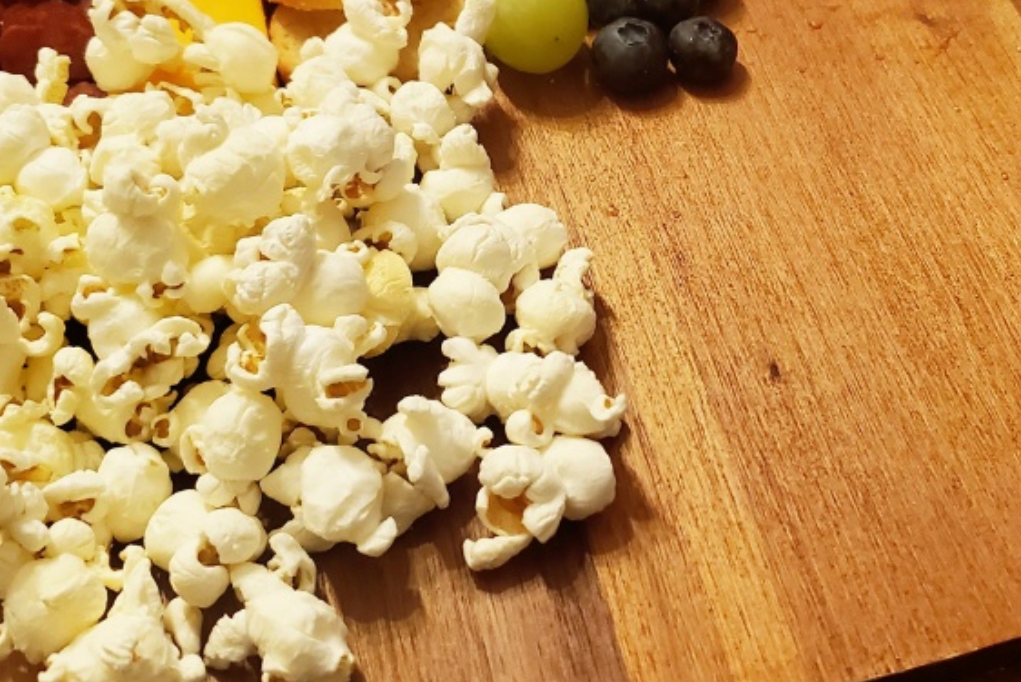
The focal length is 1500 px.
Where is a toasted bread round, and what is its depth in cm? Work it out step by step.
Pixel: (333, 19)
Opposite edges: (269, 39), (462, 8)
Apparent span = sqrt((462 - 269)^2 + (39 - 8)^2) = 195 px
Actual span: about 4.1 cm
Distance = focal length * actual span / apparent span = 1500 * 4.1 / 195 = 31.5 cm
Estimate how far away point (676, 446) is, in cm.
26.7
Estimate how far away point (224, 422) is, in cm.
24.3
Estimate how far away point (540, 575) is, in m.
0.252
